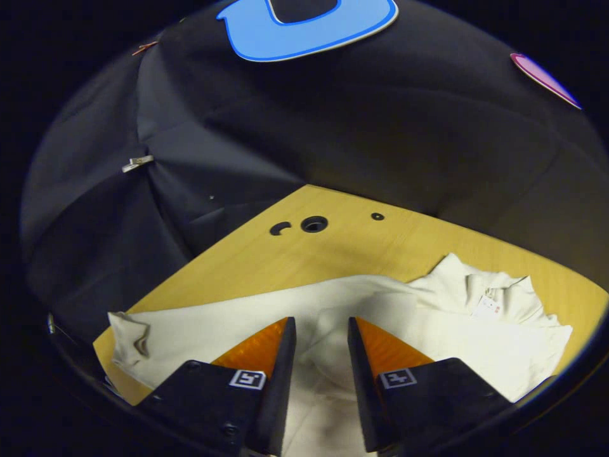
Of the point at (184, 250) and the point at (275, 375), which is a longer way from the camera? the point at (184, 250)
What's the depth to the point at (289, 145)? 17.5 inches
Which of the point at (365, 92) and the point at (417, 215) is at the greater distance from the camera? the point at (417, 215)
What's the depth of the point at (231, 167) in this frame? 22.2 inches
So how far away from us is the point at (171, 362) in this picture? 7.5 inches
